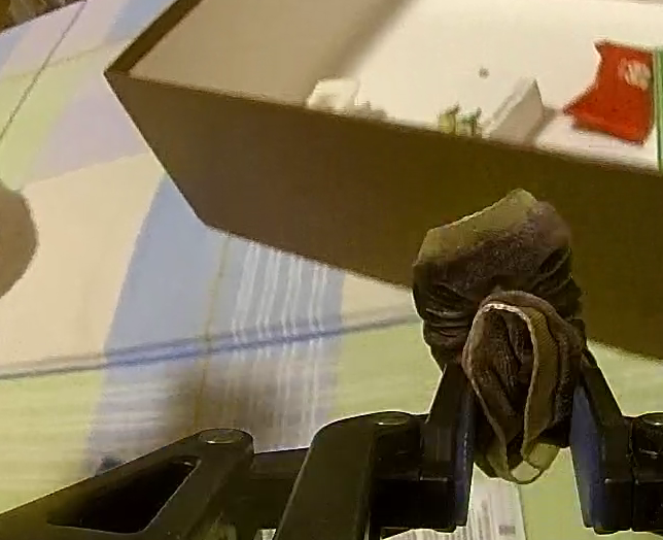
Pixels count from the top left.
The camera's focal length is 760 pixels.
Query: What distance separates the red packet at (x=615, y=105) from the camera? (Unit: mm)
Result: 377 mm from the camera.
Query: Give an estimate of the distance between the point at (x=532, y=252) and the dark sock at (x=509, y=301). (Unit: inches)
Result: 0.4 in or so.
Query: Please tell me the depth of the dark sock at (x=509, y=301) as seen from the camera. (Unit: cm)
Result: I'd say 12.4 cm.
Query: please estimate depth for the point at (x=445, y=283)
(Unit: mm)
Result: It's 132 mm away.
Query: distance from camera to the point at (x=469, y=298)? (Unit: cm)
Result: About 13.0 cm from the camera.
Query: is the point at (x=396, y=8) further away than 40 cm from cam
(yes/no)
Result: yes
